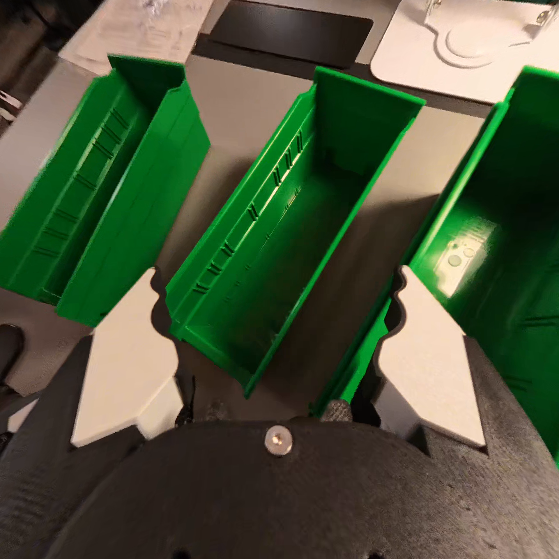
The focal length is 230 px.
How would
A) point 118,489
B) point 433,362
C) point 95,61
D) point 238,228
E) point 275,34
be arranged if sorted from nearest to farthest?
1. point 118,489
2. point 433,362
3. point 238,228
4. point 275,34
5. point 95,61

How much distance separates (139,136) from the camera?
0.324 meters

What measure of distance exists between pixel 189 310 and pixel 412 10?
522 millimetres

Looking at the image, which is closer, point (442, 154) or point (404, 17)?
point (442, 154)

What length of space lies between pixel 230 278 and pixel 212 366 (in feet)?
0.349

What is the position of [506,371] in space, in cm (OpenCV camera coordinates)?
(17.1, 6.9, 17.7)

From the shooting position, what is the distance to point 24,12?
6.536ft

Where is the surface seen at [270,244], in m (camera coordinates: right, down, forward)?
(-0.012, -0.045, 0.299)

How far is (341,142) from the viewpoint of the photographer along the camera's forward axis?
27.6 cm

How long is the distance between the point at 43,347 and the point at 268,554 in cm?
42.0

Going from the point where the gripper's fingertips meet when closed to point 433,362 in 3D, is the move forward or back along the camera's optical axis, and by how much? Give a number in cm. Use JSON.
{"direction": "back", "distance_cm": 8.0}

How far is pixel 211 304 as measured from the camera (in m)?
0.260

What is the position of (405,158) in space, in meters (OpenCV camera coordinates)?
(0.160, -0.154, 0.298)

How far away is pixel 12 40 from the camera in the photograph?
77.69 inches

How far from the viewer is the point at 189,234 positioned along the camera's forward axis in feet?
1.050

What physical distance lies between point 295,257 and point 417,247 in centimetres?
15.2

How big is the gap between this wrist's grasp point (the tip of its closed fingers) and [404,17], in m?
0.452

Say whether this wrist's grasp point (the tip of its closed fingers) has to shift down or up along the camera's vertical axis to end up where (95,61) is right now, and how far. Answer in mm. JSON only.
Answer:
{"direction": "up", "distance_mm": 380}

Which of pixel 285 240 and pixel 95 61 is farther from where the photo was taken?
pixel 95 61

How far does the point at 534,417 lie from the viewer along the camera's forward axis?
145 mm

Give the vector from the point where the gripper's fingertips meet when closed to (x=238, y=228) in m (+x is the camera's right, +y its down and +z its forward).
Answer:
(-0.040, -0.035, 0.079)

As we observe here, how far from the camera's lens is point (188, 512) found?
1.61 inches

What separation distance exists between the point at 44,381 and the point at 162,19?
617 mm

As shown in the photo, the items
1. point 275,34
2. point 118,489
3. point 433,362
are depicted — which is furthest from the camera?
point 275,34

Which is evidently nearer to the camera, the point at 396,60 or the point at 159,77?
the point at 159,77

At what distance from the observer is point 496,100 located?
293 mm

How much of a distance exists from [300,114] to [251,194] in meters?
0.093
